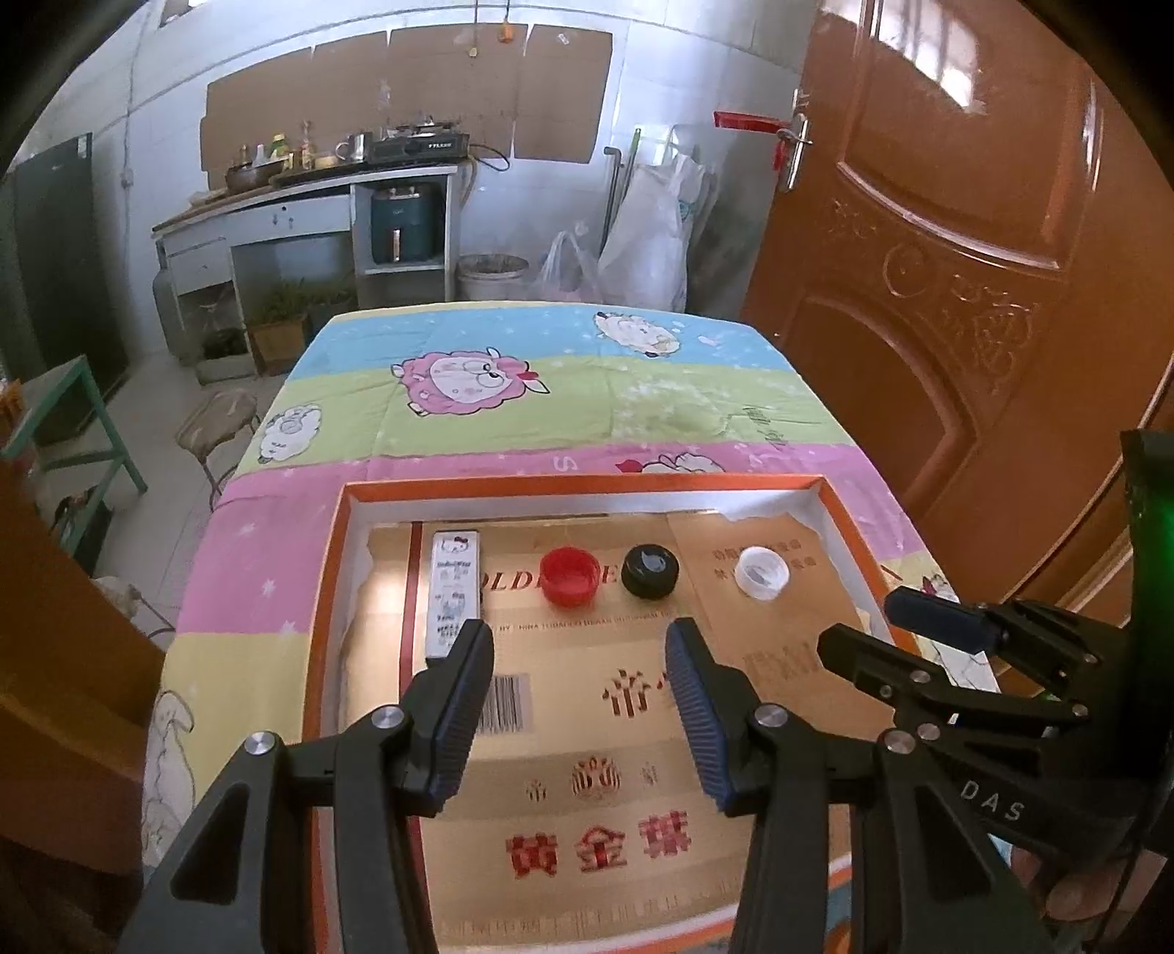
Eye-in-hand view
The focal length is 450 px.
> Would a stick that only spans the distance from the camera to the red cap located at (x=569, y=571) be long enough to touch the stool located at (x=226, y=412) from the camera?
No.
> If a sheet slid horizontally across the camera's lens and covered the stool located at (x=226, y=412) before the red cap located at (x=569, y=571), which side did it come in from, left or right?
Left.
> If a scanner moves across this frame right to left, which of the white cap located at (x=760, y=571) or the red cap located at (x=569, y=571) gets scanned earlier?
The white cap.
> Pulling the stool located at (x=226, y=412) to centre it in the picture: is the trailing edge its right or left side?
Left.
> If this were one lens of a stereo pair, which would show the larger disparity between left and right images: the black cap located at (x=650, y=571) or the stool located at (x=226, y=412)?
The black cap.
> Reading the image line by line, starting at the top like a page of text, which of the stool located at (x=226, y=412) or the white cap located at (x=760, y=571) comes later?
The white cap.
